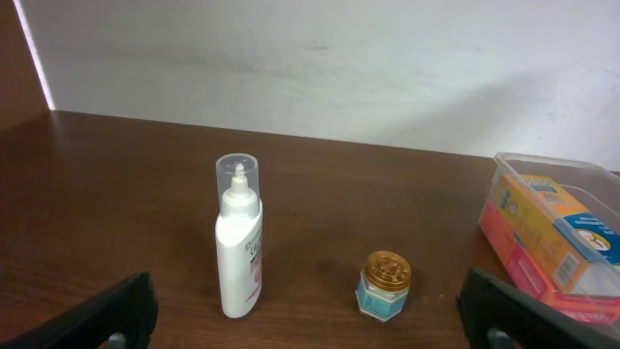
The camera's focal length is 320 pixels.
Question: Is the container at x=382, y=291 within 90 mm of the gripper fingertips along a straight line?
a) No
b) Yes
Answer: a

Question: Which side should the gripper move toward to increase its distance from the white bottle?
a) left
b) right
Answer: b

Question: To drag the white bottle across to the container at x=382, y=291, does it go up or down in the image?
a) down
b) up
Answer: a

